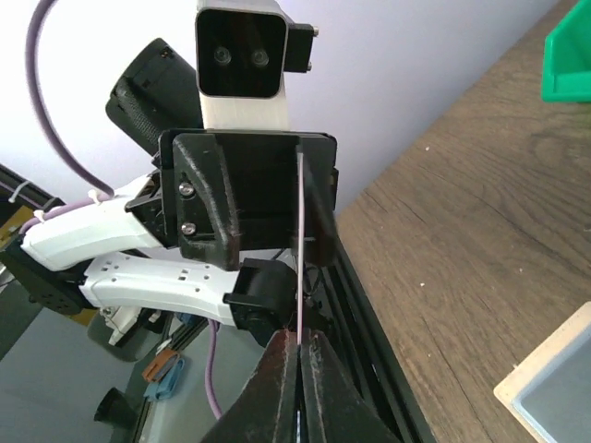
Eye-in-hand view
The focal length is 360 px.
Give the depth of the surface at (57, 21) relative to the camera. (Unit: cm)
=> approx. 53.8 centimetres
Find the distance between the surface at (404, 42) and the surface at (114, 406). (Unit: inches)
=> approx. 119.2 inches
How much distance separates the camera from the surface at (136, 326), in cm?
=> approx. 127.9 centimetres
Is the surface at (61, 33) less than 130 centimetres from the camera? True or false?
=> true
